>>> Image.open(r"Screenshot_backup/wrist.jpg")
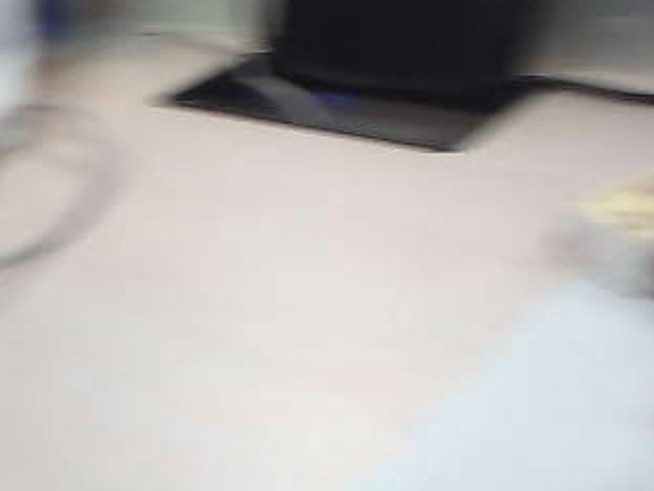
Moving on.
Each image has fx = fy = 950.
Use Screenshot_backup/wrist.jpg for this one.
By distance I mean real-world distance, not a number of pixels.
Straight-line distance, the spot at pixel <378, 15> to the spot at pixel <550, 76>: 13.0 cm.
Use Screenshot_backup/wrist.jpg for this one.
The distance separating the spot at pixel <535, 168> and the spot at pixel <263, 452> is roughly 25.6 cm.
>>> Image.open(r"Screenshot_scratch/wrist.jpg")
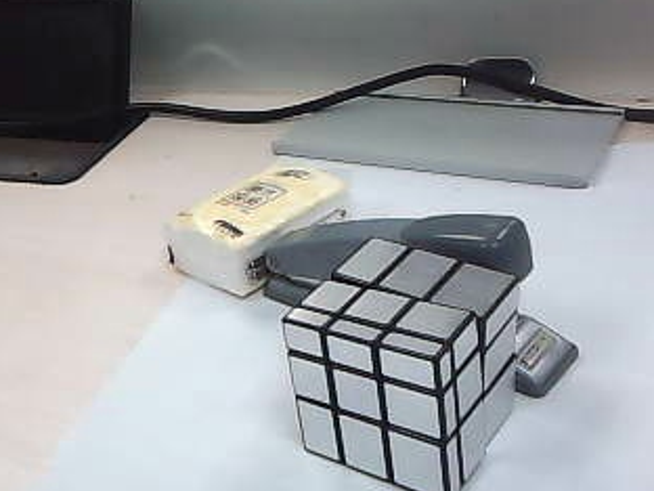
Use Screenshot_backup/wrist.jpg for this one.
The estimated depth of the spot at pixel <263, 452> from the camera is 35.8 cm.
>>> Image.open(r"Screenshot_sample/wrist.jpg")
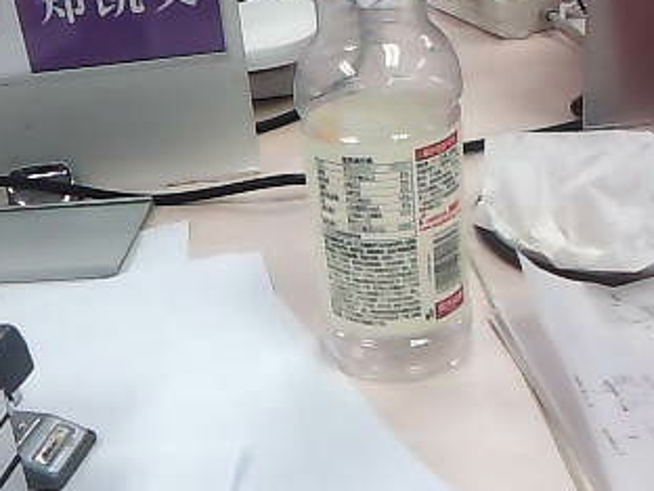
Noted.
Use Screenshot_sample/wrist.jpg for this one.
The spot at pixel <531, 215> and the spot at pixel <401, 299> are 12.9 cm apart.
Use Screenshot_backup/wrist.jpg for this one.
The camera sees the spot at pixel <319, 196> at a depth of 54.3 cm.
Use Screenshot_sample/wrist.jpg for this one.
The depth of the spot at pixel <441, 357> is 40.6 cm.
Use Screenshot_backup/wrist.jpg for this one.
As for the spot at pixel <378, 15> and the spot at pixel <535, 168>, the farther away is the spot at pixel <378, 15>.
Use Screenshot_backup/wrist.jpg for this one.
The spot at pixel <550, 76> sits 65.3 cm from the camera.
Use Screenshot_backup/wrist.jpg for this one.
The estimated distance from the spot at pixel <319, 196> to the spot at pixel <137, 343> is 15.7 cm.
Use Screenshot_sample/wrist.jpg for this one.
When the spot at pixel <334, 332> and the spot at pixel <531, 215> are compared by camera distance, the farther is the spot at pixel <531, 215>.
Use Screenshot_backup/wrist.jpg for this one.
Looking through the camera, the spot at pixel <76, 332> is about 44.6 cm away.
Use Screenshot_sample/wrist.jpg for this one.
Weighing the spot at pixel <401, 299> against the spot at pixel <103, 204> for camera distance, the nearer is the spot at pixel <401, 299>.
